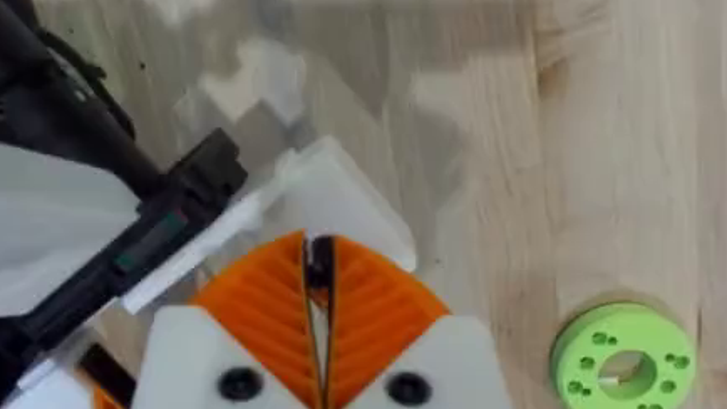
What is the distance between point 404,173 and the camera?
0.393 metres

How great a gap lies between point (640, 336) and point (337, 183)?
0.966 ft

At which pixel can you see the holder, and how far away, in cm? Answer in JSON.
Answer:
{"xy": [623, 367], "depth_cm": 43.5}

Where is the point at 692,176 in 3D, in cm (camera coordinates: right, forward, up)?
(20.4, 40.3, 1.7)

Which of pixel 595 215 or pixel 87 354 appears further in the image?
pixel 595 215

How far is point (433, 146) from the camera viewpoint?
0.390m

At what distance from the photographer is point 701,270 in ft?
1.382

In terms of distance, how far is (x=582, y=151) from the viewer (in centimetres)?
39.5

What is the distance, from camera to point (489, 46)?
0.375 meters

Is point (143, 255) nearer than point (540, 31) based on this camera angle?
Yes

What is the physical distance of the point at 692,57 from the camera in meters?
0.384

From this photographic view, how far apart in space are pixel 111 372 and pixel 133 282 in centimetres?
7.3

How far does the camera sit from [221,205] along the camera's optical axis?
0.648 ft

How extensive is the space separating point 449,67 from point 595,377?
224mm

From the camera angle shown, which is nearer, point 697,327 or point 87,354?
point 87,354

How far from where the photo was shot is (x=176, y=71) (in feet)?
1.210

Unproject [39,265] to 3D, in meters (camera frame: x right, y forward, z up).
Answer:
(-0.097, 0.175, -0.018)

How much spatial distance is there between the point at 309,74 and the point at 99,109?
179 mm
